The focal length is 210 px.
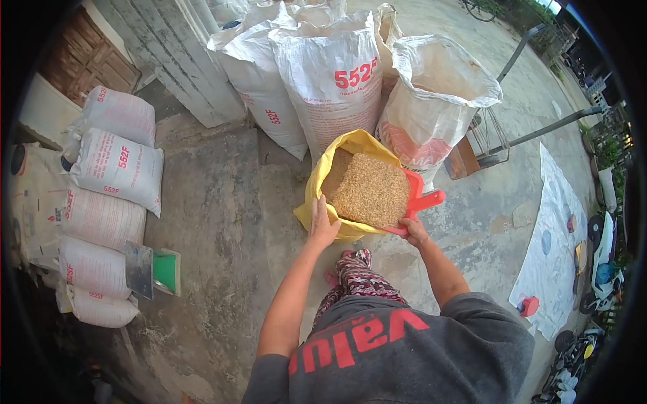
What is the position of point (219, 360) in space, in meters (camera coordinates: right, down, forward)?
(-0.781, 1.148, 1.069)

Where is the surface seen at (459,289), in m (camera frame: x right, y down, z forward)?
(0.291, 0.179, 0.349)

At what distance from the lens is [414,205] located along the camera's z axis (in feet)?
2.050

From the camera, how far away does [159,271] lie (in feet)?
3.268

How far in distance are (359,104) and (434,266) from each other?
0.623m

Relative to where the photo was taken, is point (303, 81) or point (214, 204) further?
point (214, 204)

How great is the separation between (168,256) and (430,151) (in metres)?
1.680

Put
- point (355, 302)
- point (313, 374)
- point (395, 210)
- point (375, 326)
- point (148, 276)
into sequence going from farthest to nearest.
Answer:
point (148, 276)
point (395, 210)
point (355, 302)
point (375, 326)
point (313, 374)

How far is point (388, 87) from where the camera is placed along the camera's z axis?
84.6 cm

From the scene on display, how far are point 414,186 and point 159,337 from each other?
2180mm

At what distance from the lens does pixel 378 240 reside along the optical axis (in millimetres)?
1339

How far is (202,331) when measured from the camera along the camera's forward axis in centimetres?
111.8

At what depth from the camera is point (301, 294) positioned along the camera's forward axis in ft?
1.272

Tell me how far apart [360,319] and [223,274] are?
120.3cm

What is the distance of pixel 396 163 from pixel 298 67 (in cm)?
53.0

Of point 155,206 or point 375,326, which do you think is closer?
point 375,326

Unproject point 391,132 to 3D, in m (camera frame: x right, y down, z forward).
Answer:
(0.260, -0.289, 0.737)

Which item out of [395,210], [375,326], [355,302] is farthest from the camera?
[395,210]

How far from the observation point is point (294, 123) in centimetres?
108.9

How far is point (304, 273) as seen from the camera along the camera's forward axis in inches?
16.36

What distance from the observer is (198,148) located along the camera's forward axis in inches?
54.49

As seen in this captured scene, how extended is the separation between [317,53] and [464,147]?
1323 millimetres

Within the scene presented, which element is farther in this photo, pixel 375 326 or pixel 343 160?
pixel 343 160
